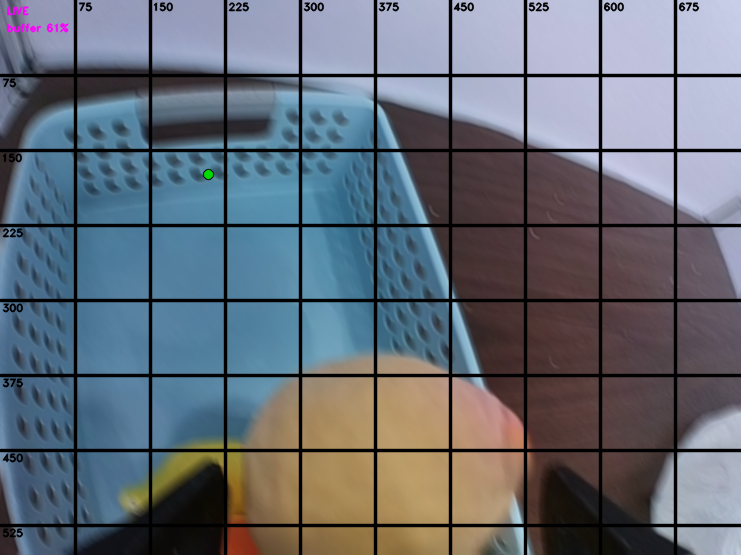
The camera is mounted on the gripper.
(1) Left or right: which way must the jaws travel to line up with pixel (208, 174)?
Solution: left
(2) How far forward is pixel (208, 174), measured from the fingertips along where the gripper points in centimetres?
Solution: 17.6 centimetres
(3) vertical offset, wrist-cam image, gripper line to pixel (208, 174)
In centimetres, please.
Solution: up: 6.0 centimetres
